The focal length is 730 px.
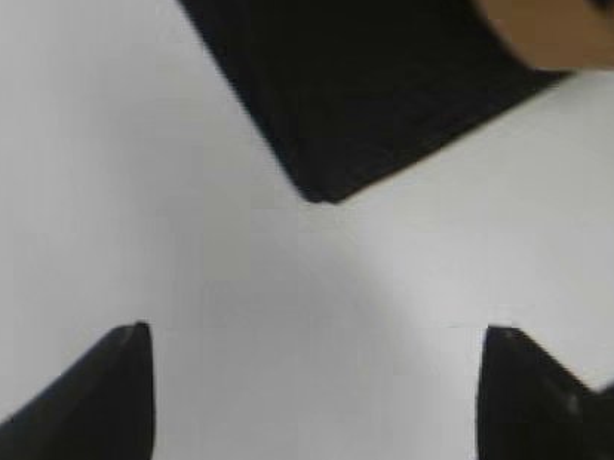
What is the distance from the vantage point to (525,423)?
0.10 m

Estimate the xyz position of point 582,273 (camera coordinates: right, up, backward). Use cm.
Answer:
(10.1, -1.6, -27.0)

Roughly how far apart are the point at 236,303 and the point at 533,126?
0.13 meters

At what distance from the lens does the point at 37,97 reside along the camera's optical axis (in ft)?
0.98

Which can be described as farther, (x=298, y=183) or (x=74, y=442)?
(x=298, y=183)

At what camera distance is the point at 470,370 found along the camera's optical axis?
270mm

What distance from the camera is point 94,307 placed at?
0.28 m

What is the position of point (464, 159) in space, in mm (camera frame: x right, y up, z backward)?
(61, 27, -279)

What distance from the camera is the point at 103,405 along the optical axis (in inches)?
3.78

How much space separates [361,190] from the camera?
0.28m

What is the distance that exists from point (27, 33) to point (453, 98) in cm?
17.8

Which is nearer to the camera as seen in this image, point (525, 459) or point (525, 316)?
point (525, 459)

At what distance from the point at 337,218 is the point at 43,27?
5.82 inches

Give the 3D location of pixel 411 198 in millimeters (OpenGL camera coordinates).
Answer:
(40, 12, -279)

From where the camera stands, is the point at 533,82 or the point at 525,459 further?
the point at 533,82

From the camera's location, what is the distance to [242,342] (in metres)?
0.28

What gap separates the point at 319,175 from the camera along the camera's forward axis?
0.28 metres

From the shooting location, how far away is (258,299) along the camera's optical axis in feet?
0.92

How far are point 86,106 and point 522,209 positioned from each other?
17.8 cm

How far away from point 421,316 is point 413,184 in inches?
1.97

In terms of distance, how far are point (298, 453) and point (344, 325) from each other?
1.92 inches
